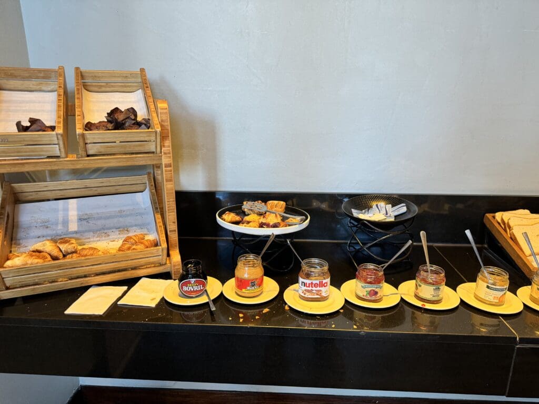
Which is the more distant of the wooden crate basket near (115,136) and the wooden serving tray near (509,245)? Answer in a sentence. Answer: Ranking the wooden crate basket near (115,136) and the wooden serving tray near (509,245) by depth, the farther comes out as the wooden serving tray.
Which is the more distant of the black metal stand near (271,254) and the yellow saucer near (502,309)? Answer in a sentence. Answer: Ranking the black metal stand near (271,254) and the yellow saucer near (502,309) by depth, the farther comes out as the black metal stand.
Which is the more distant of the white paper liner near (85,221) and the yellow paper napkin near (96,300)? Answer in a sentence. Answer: Ranking the white paper liner near (85,221) and the yellow paper napkin near (96,300) by depth, the farther comes out as the white paper liner.
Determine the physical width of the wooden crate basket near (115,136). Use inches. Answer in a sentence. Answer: The physical width of the wooden crate basket near (115,136) comes out to 8.5 inches.
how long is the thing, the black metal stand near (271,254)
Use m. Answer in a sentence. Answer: The object referred to as the black metal stand near (271,254) is roughly 0.186 metres long.
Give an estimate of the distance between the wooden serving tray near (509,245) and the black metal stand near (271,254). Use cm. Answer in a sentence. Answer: Measured in 3D, the distance from the wooden serving tray near (509,245) to the black metal stand near (271,254) is 64.2 centimetres.
